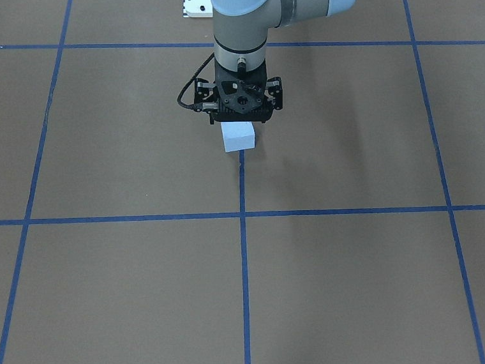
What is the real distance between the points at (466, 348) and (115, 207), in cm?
66.6
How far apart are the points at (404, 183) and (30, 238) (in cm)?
70.9
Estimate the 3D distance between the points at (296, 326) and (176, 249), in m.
0.25
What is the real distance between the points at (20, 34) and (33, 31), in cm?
2.7
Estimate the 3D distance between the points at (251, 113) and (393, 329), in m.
0.45
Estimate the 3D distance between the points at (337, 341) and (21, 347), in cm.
52.3
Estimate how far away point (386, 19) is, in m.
1.05
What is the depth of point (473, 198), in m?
0.87
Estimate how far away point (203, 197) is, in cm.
84.4
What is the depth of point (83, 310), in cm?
75.2
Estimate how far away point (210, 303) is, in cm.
76.6
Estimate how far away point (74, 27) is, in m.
1.00
